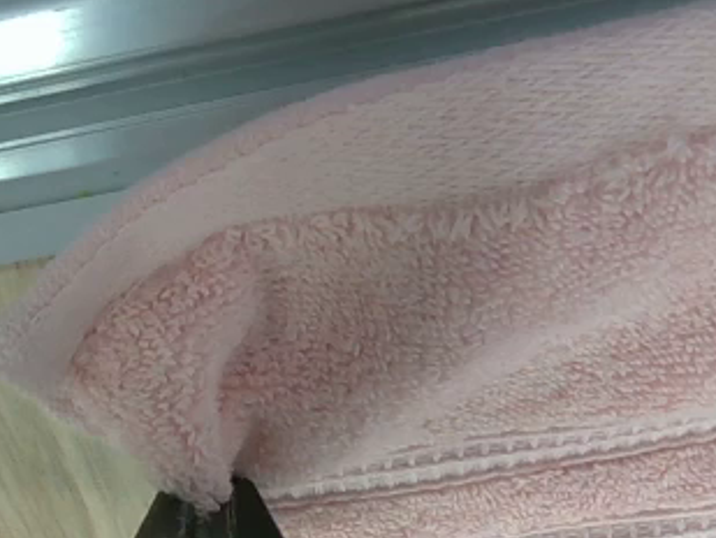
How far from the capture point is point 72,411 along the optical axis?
0.402 ft

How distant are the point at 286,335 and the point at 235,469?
0.024 meters

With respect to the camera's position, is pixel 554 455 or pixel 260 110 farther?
pixel 554 455

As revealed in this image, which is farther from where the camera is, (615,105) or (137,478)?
(137,478)

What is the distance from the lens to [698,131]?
0.394ft

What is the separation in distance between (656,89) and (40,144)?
0.263 ft

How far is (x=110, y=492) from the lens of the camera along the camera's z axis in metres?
0.144

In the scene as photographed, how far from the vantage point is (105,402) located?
0.121 metres

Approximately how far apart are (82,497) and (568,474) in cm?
7.9

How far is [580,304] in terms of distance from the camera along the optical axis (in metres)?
0.128

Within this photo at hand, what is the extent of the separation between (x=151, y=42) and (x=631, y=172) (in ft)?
0.208

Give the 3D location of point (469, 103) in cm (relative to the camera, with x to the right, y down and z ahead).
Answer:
(1.3, -2.0, 11.5)

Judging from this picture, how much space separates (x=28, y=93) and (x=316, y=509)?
7.6 centimetres

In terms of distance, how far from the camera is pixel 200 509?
119 millimetres

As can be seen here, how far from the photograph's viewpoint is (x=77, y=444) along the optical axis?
137 millimetres

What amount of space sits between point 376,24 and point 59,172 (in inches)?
1.84

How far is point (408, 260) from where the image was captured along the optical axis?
0.403 ft

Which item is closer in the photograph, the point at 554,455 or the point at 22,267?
the point at 22,267

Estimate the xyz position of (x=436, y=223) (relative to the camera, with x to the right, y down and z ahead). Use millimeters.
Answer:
(10, -6, 121)

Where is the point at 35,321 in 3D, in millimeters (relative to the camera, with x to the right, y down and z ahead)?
(-42, 7, 116)

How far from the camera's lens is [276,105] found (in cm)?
12.4
